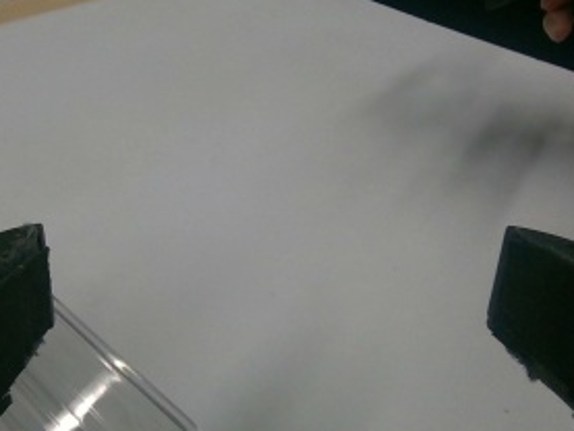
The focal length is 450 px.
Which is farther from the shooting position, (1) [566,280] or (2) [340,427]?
(2) [340,427]

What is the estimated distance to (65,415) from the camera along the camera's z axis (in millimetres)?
158

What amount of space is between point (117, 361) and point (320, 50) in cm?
35.2

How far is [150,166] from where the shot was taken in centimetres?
26.7

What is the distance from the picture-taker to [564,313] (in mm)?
77

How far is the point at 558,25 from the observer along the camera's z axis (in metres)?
0.317

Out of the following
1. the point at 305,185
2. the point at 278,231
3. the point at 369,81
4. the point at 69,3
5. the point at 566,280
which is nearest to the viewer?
the point at 566,280

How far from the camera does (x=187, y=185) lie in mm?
263

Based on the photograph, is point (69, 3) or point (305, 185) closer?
point (305, 185)

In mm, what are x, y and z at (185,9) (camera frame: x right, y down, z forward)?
(-102, -208, 440)

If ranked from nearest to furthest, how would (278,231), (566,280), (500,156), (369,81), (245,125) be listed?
(566,280)
(278,231)
(245,125)
(500,156)
(369,81)

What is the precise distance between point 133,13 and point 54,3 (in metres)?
0.111

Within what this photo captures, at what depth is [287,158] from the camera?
11.95 inches

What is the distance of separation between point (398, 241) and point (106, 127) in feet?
0.648

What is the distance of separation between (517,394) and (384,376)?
0.061 meters

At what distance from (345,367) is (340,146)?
6.74 inches

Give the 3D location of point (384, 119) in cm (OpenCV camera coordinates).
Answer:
(7.6, -7.6, 36.7)

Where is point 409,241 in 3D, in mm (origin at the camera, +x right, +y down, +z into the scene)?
(70, 15, 273)

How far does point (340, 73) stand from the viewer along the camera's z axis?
0.408 meters

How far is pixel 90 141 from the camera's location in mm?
271

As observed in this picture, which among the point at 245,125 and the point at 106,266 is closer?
the point at 106,266

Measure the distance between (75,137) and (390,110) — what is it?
24.6cm

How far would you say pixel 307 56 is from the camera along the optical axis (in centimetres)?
42.0
